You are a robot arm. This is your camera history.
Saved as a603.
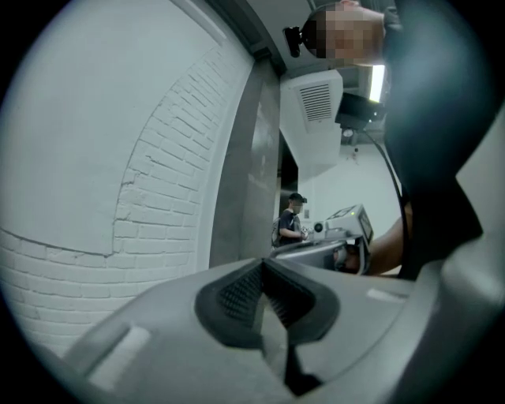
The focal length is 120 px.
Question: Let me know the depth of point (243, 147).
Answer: approx. 66 centimetres

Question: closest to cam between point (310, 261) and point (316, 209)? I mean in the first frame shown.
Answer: point (310, 261)

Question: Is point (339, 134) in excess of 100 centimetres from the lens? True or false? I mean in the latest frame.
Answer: true

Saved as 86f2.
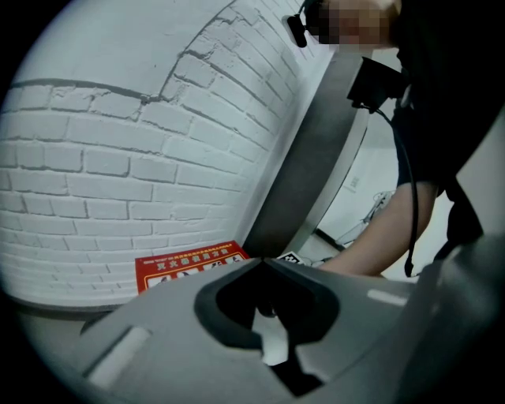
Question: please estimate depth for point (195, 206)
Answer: approx. 36 centimetres

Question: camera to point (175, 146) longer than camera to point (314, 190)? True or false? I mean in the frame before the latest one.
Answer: false

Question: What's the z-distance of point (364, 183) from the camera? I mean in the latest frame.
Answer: approx. 209 centimetres

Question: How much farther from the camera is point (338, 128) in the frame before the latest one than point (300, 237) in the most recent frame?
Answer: 109 centimetres

